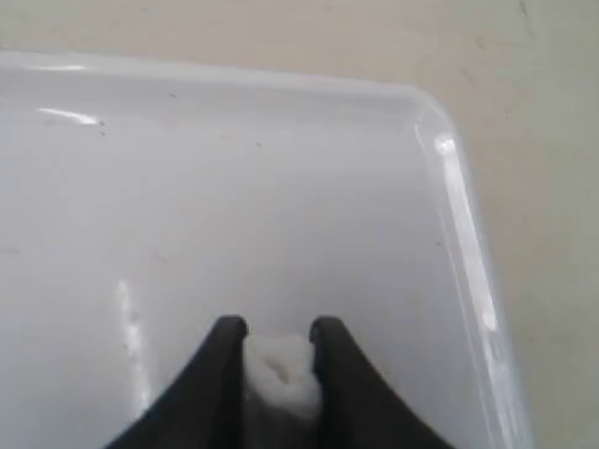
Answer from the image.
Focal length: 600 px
> The surface at <545, 123> is how far from the camera?
About 356 mm from the camera.
> So how far away from us is the surface at <548, 115> in this picture?
Around 359 mm.
> what is distance of the surface at <57, 382> to the camera
Estimated at 168 mm.
> Report the point-to-point distance between the surface at <268, 269> and the surface at <578, 360>.
Straight line: 197 mm.
